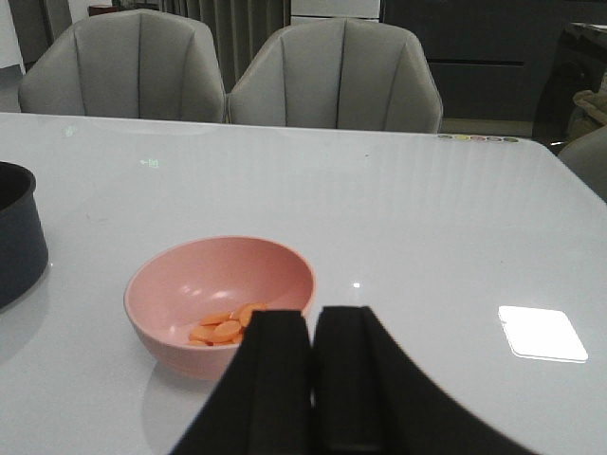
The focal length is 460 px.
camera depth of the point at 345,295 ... 40.9 centimetres
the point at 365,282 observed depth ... 42.7 centimetres
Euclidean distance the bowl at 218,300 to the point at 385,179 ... 33.3 centimetres
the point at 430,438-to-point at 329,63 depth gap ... 98.9 centimetres
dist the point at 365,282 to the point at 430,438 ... 36.2 centimetres
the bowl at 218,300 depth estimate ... 39.0 centimetres
